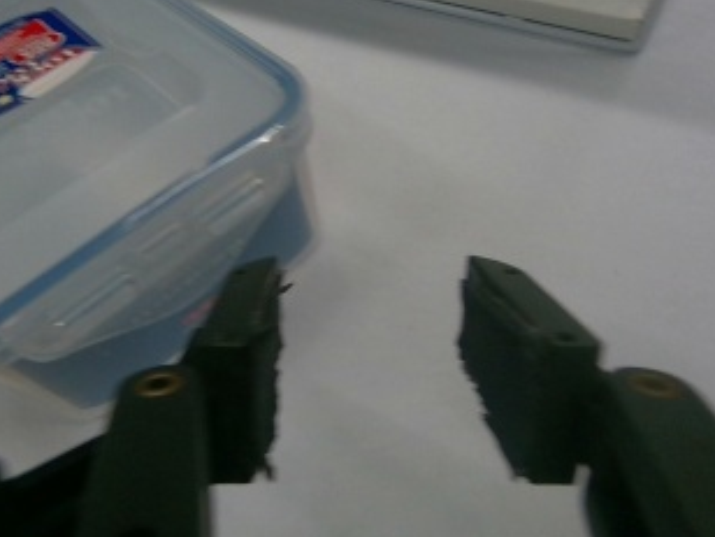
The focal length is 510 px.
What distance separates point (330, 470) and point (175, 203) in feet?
0.300

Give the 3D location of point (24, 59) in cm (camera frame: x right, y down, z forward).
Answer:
(-11.2, -7.0, 16.2)

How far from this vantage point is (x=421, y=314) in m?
0.179

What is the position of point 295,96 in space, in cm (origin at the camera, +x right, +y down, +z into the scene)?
(-1.8, -4.9, 14.2)

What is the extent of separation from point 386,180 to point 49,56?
5.12 inches

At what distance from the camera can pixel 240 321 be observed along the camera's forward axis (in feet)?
0.262

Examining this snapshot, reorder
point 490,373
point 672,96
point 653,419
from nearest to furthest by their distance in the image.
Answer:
point 653,419
point 490,373
point 672,96

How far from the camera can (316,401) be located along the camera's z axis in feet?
0.543

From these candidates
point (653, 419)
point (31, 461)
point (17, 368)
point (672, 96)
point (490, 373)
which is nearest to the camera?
point (653, 419)

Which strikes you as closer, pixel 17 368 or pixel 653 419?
pixel 653 419

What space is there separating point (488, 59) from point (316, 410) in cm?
18.6

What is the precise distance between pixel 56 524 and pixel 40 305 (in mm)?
70

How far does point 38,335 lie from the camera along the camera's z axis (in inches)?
4.55

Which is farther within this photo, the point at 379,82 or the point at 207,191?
the point at 379,82

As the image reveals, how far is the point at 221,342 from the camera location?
0.241ft

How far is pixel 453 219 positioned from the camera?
199 mm

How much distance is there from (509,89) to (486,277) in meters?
0.169

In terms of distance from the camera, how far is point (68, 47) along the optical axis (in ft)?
0.536

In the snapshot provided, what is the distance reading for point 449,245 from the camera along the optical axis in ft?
0.633

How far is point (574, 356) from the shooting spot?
0.240 feet

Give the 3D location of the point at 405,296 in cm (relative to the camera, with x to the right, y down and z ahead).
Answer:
(1.7, 1.0, 18.3)

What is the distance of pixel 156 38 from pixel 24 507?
149 millimetres
